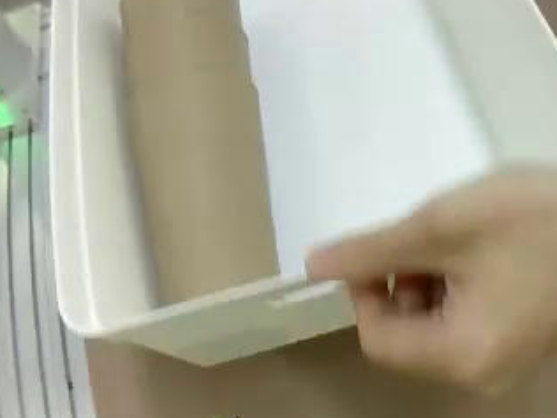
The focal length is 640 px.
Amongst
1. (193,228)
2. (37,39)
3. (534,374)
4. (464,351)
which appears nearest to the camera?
(464,351)

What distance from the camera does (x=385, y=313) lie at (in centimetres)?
26.6

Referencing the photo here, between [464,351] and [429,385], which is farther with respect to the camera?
[429,385]

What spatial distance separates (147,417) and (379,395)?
7.08 inches

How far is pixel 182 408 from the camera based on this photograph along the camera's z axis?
1.539ft

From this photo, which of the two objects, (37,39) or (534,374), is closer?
(534,374)

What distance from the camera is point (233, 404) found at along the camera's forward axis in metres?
0.465

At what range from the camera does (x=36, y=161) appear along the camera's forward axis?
0.782m

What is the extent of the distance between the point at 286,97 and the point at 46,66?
0.517 m

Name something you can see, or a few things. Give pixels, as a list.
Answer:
- basket [355,57]

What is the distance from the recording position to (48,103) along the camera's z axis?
0.822 m

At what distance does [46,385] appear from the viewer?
0.636 metres

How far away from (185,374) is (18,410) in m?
0.271

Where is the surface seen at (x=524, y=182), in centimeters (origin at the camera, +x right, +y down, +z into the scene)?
(9.2, -1.0, 22.7)

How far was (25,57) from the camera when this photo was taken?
85.0 cm

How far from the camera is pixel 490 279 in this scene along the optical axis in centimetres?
23.0

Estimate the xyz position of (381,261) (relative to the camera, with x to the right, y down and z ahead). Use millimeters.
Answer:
(41, 21, 251)

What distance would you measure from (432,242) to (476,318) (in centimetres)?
3.4
